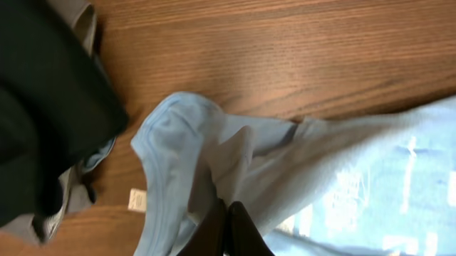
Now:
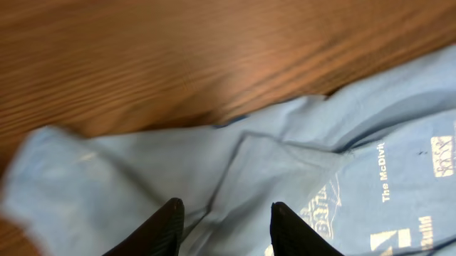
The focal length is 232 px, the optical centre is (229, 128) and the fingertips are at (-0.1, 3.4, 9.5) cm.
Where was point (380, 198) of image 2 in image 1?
[399, 210]
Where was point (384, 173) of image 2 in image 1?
[407, 190]
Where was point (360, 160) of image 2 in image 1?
[389, 173]
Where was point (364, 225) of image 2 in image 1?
[382, 227]
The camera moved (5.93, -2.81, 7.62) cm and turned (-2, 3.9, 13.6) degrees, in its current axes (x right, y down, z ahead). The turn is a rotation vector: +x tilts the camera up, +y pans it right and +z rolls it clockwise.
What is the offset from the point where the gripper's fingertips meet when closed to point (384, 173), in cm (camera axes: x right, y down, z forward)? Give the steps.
In image 1: (407, 190)
Lens distortion: small
Corrected for the turn = (407, 190) rotated by (2, -3.9, -13.6) degrees = (390, 139)
Shift in y = 139 - 173 = -34 px
Pixels from centre = 139 - 128 = 11 px
Depth = (focal length * move down - pixels from centre * move ahead) / shift = (232 * (-2.81) - 11 * 7.62) / (-34) = (-651.92 - 83.82) / (-34) = -735.74 / (-34) = 21.6 cm
Right of the camera ≈ 14.6 cm
Down from the camera ≈ 4.2 cm
Offset = (right, down, depth) - fingertips = (14.6, 4.2, 21.6) - (-0.1, 3.4, 9.5) = (14.7, 0.8, 12.1) cm
Would closing now pinch that exact spot? no
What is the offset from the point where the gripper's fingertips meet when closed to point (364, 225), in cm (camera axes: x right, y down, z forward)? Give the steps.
In image 1: (382, 227)
Lens distortion: small
Corrected for the turn = (382, 227) rotated by (2, -3.9, -13.6) degrees = (376, 179)
Shift in y = 179 - 225 = -46 px
Pixels from centre = 179 - 128 = 51 px
Depth = (focal length * move down - pixels from centre * move ahead) / shift = (232 * (-2.81) - 51 * 7.62) / (-46) = (-651.92 - 388.62) / (-46) = -1040.54 / (-46) = 22.6 cm
Right of the camera ≈ 13.3 cm
Down from the camera ≈ 9.6 cm
Offset = (right, down, depth) - fingertips = (13.3, 9.6, 22.6) - (-0.1, 3.4, 9.5) = (13.4, 6.2, 13.1) cm
Would closing now pinch that exact spot? no
